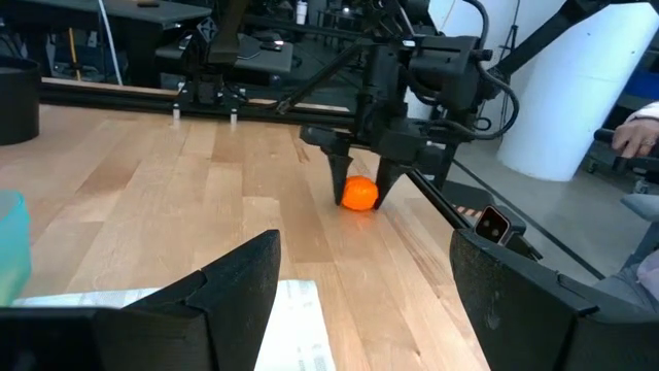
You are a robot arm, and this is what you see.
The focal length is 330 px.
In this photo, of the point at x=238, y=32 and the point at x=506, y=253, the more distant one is the point at x=238, y=32.
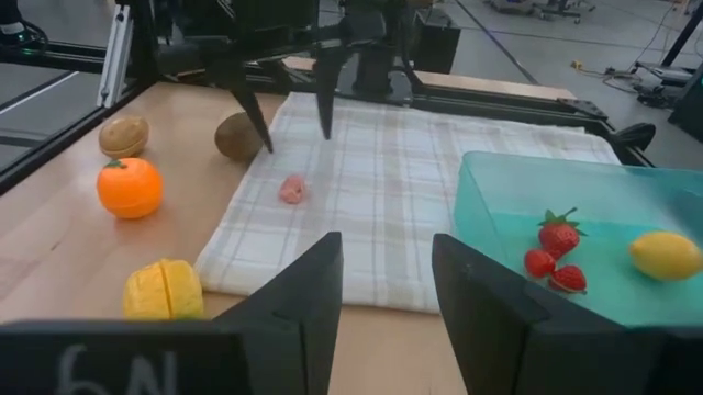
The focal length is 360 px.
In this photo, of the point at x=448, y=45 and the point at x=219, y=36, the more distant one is the point at x=448, y=45.
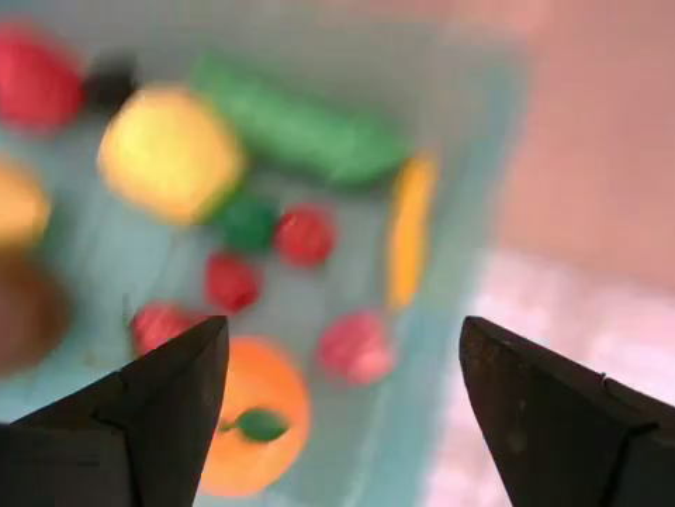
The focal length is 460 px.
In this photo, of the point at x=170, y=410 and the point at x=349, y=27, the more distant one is the point at x=349, y=27.
